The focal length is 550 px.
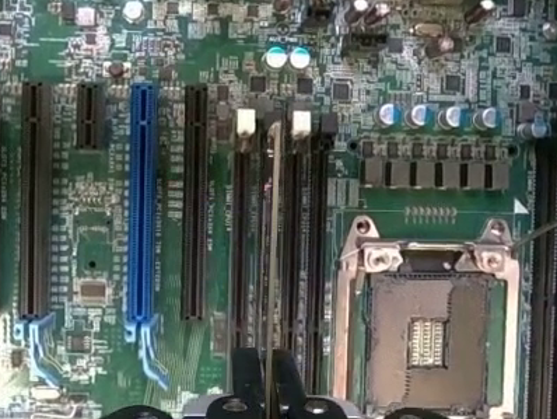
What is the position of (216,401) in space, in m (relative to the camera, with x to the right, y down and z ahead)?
(-0.013, 0.040, 0.114)

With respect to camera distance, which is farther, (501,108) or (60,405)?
(501,108)

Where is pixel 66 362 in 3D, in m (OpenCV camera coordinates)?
(-0.084, 0.061, 0.211)

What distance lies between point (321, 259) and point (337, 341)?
0.034 meters

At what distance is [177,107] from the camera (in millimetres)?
214

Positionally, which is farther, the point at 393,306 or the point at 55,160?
the point at 393,306

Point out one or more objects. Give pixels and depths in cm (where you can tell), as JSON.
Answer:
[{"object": "CPU socket", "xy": [426, 338], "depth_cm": 23.2}, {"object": "ram", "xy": [275, 222]}]

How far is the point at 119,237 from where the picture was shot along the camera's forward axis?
213mm

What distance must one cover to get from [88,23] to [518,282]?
202 mm

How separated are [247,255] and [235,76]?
0.233 ft

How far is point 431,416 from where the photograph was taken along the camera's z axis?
107 mm

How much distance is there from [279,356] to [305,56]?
0.386 feet

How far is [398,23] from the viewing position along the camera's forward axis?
22.6 cm

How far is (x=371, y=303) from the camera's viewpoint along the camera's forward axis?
227 millimetres

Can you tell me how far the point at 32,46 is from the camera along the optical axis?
204mm

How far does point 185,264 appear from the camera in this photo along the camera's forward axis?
20.9 cm

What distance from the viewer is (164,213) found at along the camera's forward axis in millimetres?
215

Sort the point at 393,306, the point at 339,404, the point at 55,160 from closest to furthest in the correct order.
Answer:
the point at 339,404
the point at 55,160
the point at 393,306
